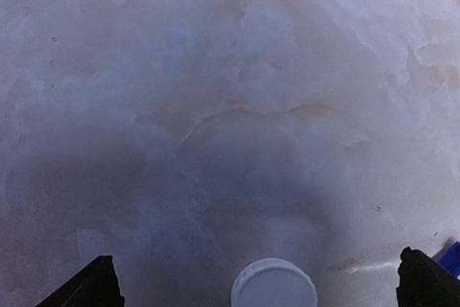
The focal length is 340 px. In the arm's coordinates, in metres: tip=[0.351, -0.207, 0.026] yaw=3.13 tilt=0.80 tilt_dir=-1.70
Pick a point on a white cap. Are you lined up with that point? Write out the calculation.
White cap: pixel (273, 298)
Spot straight below the gripper: (255, 272)
Error right in the image ≈ 0.006 m
Error up in the image ≈ -0.010 m
Image right, in the arm's axes = (cos(yaw), sin(yaw)) = (cos(3.13), sin(3.13)) = (-1.000, 0.012)
Image up, in the arm's axes = (-sin(yaw), cos(yaw)) = (-0.012, -1.000)
Move = error right × image right + error up × image up = 0.006 × (-1.000, 0.012) + (-0.010) × (-0.012, -1.000) = (-0.006, 0.010) m
New position = tip + move = (0.351, -0.207) + (-0.006, 0.010) = (0.345, -0.197) m
Length of the move = √((-0.006)² + 0.010²) = 0.012 m
Lined up (within 0.02 m)? 0.012 < 0.02, so yes
